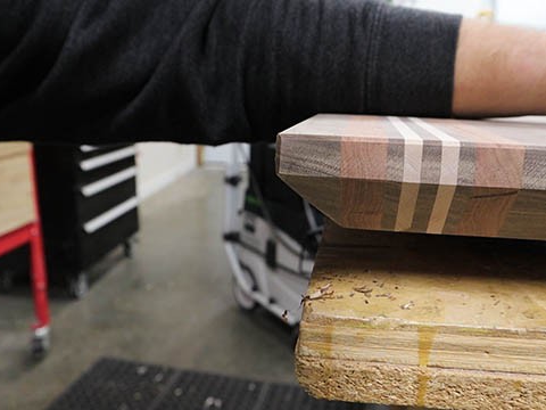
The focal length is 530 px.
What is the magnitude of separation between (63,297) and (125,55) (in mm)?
1862

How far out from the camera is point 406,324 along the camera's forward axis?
0.25 metres

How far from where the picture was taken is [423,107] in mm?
366

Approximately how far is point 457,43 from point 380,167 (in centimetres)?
15

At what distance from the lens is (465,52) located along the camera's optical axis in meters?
0.34

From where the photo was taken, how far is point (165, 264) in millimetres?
2380

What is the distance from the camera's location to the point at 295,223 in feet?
5.18

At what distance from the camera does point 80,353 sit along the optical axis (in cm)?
167

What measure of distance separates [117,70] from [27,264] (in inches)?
76.1

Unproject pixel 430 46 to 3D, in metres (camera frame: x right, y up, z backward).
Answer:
(0.10, 0.10, -0.34)

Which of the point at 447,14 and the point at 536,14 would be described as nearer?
the point at 447,14

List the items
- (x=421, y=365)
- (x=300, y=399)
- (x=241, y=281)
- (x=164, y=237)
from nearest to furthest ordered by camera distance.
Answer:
(x=421, y=365), (x=300, y=399), (x=241, y=281), (x=164, y=237)

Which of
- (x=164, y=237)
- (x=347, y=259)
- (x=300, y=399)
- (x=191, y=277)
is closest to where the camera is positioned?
(x=347, y=259)

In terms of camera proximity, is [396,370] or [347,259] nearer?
[396,370]

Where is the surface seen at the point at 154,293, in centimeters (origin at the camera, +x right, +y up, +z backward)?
(-46, -34, -208)

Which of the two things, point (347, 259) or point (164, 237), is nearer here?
point (347, 259)

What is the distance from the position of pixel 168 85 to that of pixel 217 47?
4 cm

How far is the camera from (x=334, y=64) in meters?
0.35

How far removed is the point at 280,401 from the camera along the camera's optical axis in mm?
1441

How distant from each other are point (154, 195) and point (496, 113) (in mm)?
3335

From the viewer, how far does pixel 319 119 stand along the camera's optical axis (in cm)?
33

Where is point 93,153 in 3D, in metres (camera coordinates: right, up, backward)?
(-0.66, 0.19, -1.99)

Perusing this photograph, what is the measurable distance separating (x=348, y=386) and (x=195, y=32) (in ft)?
0.79
